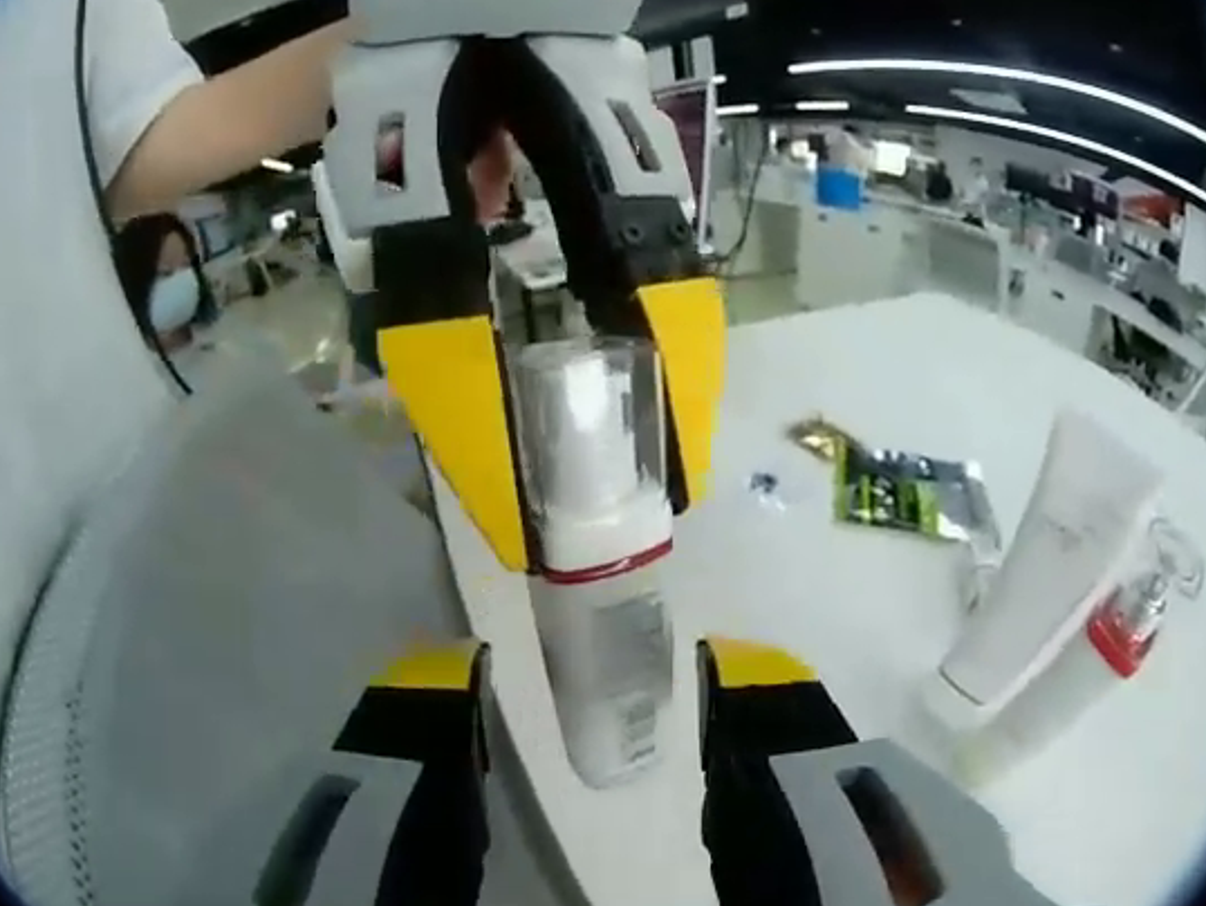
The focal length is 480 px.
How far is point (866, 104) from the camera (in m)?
3.398
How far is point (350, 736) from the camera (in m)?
0.064
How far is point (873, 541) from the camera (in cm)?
31.4
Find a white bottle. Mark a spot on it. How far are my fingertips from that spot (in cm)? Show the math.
Where the fingertips would meet: at (634, 629), depth ≈ 12.8 cm
White bottle: at (586, 393), depth ≈ 8.1 cm
Forward = object depth - fingertip depth = 8.1 - 12.8 = -4.7 cm
Right of the fingertips ≈ -1.3 cm
Down from the fingertips ≈ -6.3 cm
Distance = sqrt(forward^2 + right^2 + down^2) = sqrt((-4.7)^2 + (-1.3)^2 + (-6.3)^2) = 8.0 cm
